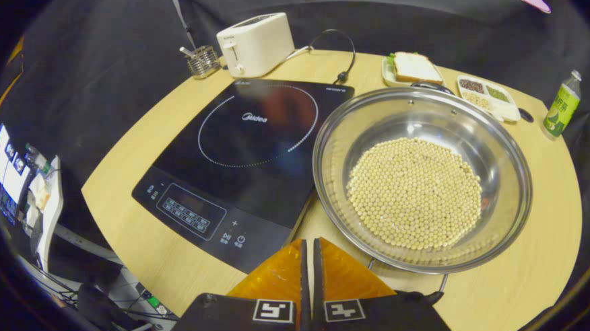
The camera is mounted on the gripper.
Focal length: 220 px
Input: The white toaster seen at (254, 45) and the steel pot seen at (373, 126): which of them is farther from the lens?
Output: the white toaster
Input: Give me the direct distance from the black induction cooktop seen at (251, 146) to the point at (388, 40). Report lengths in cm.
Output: 62.5 centimetres
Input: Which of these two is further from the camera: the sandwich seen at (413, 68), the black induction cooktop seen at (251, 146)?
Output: the sandwich
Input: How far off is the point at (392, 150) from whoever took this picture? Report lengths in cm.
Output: 29.2 centimetres
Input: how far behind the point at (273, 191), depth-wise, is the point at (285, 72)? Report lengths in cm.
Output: 29.2 centimetres
